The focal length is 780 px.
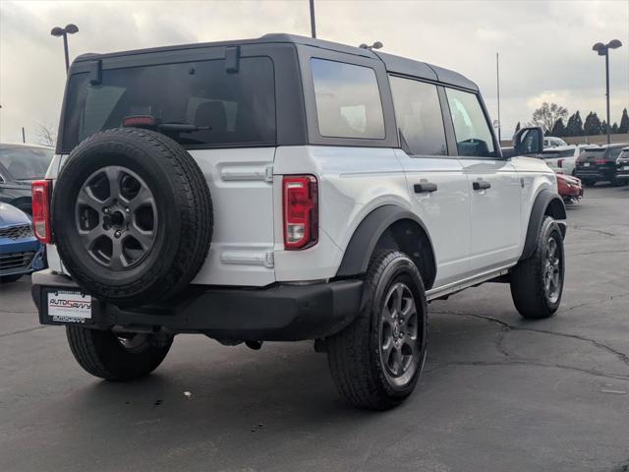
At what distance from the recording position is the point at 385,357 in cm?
435

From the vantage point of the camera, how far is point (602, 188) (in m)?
28.2

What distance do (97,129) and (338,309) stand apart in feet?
6.07

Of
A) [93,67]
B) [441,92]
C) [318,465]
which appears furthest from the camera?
[441,92]

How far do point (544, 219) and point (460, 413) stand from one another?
309cm

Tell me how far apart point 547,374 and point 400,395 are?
122 cm

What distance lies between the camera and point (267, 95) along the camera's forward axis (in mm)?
4012

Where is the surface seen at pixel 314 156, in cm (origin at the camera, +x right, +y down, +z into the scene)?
(0, -39, 389)

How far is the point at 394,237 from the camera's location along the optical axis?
184 inches

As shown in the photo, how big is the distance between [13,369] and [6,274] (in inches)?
140

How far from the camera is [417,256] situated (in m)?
4.96

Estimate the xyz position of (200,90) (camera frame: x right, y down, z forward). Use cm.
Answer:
(-61, -78, 422)

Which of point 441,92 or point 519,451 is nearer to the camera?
point 519,451

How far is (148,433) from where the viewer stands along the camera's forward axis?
4.20m

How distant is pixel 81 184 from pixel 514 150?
3875 mm

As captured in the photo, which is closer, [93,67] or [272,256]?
[272,256]

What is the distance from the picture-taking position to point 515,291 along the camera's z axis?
674 centimetres

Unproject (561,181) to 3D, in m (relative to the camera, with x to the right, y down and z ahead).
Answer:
(6.11, -1.35, 19.38)

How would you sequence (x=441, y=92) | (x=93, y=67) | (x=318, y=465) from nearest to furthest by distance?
(x=318, y=465) < (x=93, y=67) < (x=441, y=92)

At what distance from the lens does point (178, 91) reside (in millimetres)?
4316

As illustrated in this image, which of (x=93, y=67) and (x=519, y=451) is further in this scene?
(x=93, y=67)

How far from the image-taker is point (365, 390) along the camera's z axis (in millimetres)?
4160

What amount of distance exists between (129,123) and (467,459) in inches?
93.7
